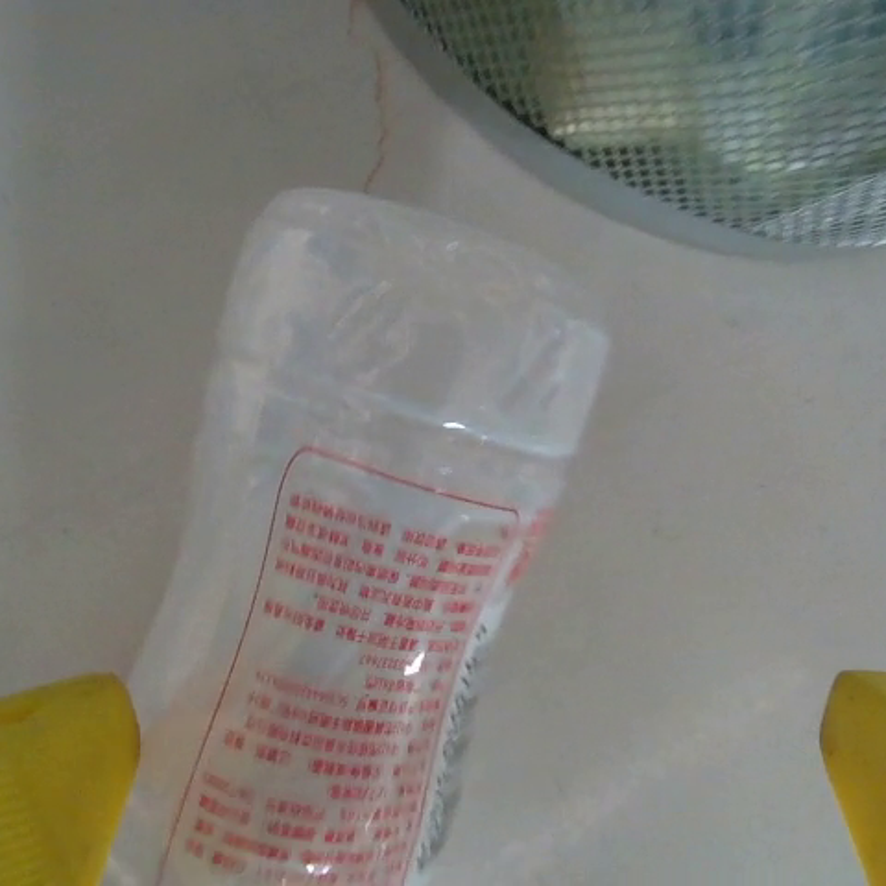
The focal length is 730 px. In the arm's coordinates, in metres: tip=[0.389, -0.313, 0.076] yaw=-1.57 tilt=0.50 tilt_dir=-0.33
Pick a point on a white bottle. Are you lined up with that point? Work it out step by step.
White bottle: at (405, 377)
Going straight down, the gripper lands at: (473, 702)
Error right in the picture: about -0.009 m
Error up in the picture: about 0.042 m
Picture right, in the arm's axes = (cos(yaw), sin(yaw)) = (cos(-1.57), sin(-1.57)) = (0.001, -1.000)
Picture up, in the arm's axes = (-sin(yaw), cos(yaw)) = (1.000, 0.001)
Move = error right * picture right + error up * picture up = -0.009 * (0.001, -1.000) + 0.042 * (1.000, 0.001) = (0.042, 0.009) m
Target = tip + move = (0.389, -0.313) + (0.042, 0.009) = (0.431, -0.304) m
Length of the move = sqrt(0.042^2 + 0.009^2) = 0.043 m
Lined up (within 0.02 m)? 0.043 >= 0.02, so no
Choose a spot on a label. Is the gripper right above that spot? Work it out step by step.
Label: at (320, 757)
Going straight down, the gripper lands at: (473, 702)
Error right in the picture: about -0.020 m
Error up in the picture: about -0.005 m
Picture right, in the arm's axes = (cos(yaw), sin(yaw)) = (cos(-1.57), sin(-1.57)) = (0.001, -1.000)
Picture up, in the arm's axes = (-sin(yaw), cos(yaw)) = (1.000, 0.001)
Move = error right * picture right + error up * picture up = -0.020 * (0.001, -1.000) + (-0.005) * (1.000, 0.001) = (-0.005, 0.020) m
Target = tip + move = (0.389, -0.313) + (-0.005, 0.020) = (0.384, -0.293) m
Length of the move = sqrt((-0.005)^2 + 0.020^2) = 0.021 m
Lined up (within 0.02 m)? 0.021 >= 0.02, so no
